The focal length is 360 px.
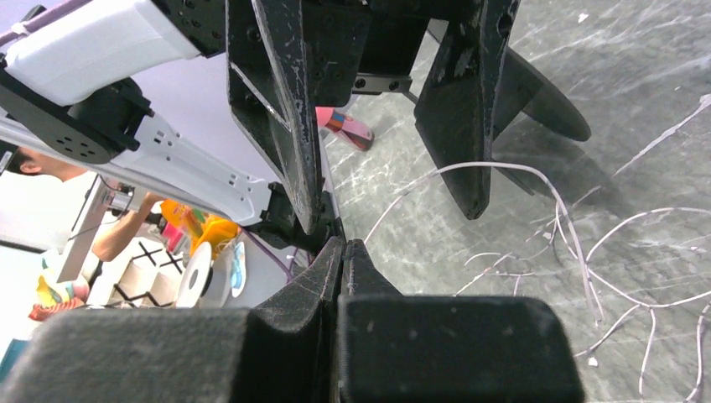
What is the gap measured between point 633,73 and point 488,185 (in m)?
0.30

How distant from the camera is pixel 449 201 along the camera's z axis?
45.7cm

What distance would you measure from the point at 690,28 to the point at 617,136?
108mm

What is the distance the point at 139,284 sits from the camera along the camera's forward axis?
2.73m

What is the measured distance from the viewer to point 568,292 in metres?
0.31

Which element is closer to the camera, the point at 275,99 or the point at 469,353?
the point at 469,353

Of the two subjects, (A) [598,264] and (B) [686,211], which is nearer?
(B) [686,211]

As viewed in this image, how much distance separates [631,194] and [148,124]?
1.623ft

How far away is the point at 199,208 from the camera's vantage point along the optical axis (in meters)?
0.53

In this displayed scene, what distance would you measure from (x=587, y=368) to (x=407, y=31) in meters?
0.28

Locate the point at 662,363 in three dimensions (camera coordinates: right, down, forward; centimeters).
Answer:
(20.7, 11.2, 24.8)

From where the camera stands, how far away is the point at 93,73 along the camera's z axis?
30.5 cm

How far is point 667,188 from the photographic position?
0.28 metres

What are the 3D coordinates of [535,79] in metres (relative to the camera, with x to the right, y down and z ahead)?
(0.120, -0.083, 0.250)

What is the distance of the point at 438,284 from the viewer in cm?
42.1

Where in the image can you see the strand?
(513, 165)

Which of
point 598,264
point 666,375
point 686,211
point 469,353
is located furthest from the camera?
point 598,264

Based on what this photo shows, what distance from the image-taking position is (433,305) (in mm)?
34
